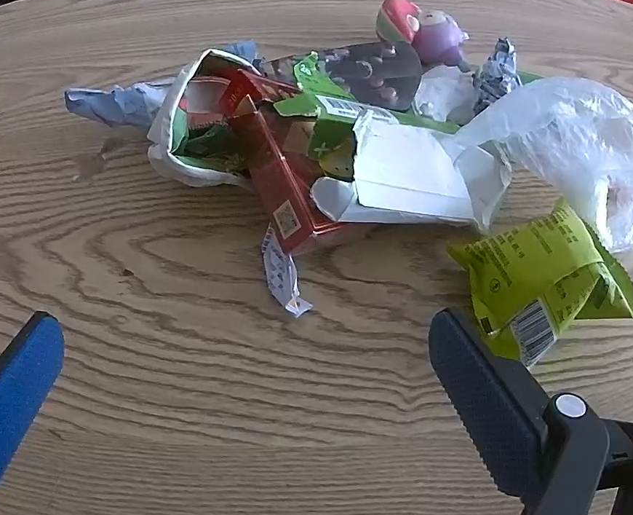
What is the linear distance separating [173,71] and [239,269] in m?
0.180

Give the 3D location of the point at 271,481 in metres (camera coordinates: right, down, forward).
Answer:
(-0.015, 0.095, 0.172)

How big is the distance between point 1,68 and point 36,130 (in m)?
0.120

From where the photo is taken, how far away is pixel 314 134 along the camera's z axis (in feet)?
0.639

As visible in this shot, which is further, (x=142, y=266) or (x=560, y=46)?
(x=560, y=46)

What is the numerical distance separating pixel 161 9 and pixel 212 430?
367 millimetres

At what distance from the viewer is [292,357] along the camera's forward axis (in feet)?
0.663

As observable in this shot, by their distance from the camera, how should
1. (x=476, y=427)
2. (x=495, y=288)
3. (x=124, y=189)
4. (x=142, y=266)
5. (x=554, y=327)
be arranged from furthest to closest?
1. (x=124, y=189)
2. (x=142, y=266)
3. (x=495, y=288)
4. (x=554, y=327)
5. (x=476, y=427)

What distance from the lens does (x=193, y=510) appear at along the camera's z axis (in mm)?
162

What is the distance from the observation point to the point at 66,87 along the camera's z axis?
292 millimetres

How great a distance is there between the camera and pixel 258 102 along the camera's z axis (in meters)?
0.199

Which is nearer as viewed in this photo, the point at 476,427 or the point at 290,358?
the point at 476,427

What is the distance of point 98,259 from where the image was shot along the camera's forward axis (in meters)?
0.219

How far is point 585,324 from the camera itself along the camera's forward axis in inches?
8.50

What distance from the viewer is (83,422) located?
175 mm

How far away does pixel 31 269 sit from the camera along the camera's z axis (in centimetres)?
21.1

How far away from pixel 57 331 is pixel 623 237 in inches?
11.34

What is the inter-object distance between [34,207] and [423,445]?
0.250 metres

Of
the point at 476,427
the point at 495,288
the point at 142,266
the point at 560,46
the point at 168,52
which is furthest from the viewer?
the point at 560,46

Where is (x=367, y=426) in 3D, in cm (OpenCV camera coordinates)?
(2.4, 7.5, 18.7)

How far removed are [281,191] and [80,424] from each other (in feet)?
0.463

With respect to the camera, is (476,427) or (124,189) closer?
(476,427)

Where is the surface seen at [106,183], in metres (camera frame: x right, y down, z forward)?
(-0.126, -0.043, 0.245)
